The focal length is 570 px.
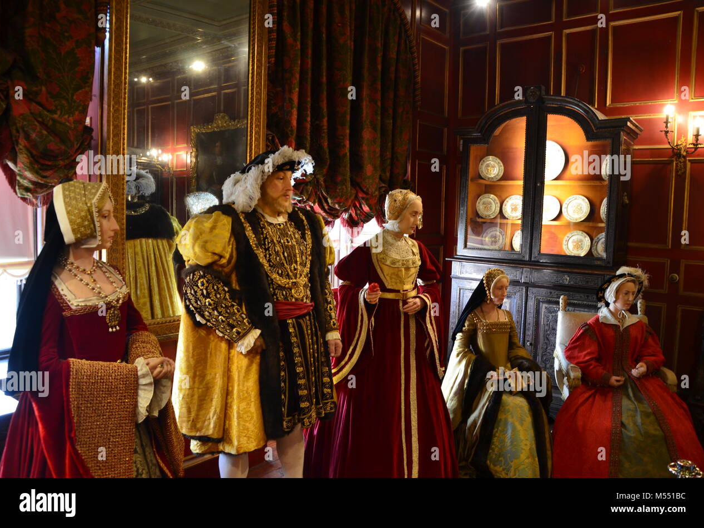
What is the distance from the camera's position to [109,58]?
2.49 m

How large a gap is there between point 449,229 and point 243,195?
11.5 ft

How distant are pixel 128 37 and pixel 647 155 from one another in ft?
12.8

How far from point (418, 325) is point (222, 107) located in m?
1.57

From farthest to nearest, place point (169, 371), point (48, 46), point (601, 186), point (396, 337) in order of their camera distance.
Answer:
point (601, 186) → point (396, 337) → point (48, 46) → point (169, 371)

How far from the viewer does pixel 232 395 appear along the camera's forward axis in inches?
85.6

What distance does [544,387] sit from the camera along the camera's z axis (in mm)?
2960

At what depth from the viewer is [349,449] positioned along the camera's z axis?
278 centimetres

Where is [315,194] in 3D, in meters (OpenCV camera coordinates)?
(-0.25, -0.47, 3.82)

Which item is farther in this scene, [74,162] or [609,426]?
[609,426]

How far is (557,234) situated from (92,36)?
3572 mm

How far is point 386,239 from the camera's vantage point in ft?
9.66

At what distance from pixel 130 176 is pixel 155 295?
591mm

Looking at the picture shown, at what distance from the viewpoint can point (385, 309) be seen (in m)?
2.90

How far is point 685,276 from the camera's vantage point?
14.5 ft

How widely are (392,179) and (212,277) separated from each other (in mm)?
2605

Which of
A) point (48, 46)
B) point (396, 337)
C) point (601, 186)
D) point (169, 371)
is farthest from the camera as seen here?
point (601, 186)

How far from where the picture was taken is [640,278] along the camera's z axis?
3.08m

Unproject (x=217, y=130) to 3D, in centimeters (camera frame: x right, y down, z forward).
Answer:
(-73, -72, 306)

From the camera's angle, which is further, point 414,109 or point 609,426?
point 414,109

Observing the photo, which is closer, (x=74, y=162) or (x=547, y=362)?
(x=74, y=162)

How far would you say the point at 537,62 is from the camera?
4983 mm

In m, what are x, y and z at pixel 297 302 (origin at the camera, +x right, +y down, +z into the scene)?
(-0.22, 0.16, 2.30)
